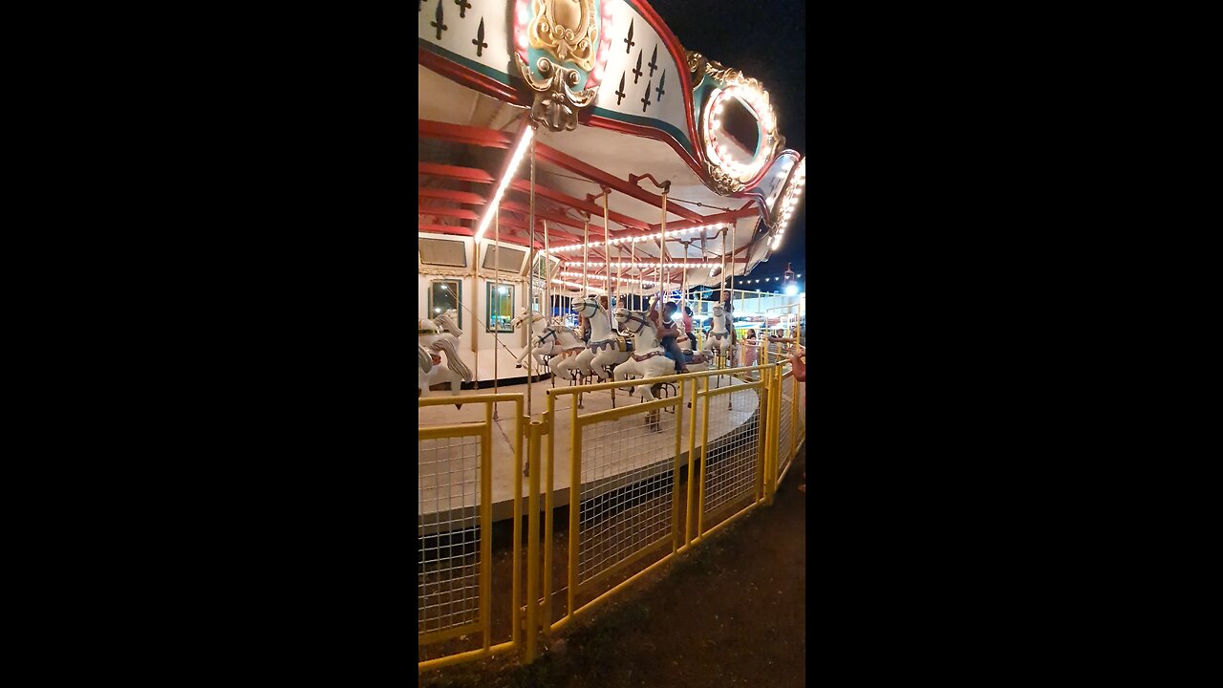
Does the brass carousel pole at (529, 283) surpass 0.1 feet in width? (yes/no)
yes

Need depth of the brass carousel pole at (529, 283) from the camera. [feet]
approx. 13.9 feet

